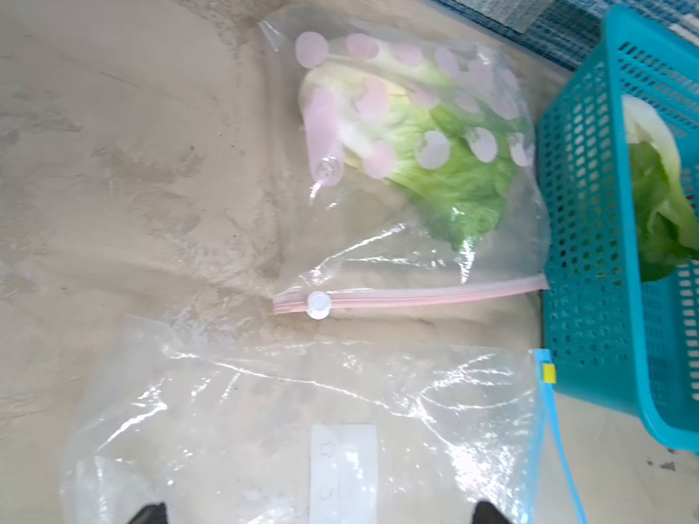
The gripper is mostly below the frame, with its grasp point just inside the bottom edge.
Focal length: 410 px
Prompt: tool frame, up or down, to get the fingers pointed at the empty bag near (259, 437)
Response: Down

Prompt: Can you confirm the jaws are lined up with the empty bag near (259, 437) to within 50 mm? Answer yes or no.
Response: No

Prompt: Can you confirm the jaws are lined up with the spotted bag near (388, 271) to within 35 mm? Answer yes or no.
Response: No

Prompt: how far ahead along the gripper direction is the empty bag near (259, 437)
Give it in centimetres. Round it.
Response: 14 cm

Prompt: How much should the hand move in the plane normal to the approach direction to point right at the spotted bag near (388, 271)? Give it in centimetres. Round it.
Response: Right 5 cm and down 4 cm

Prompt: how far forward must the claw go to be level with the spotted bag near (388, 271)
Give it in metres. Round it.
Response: 0.22 m

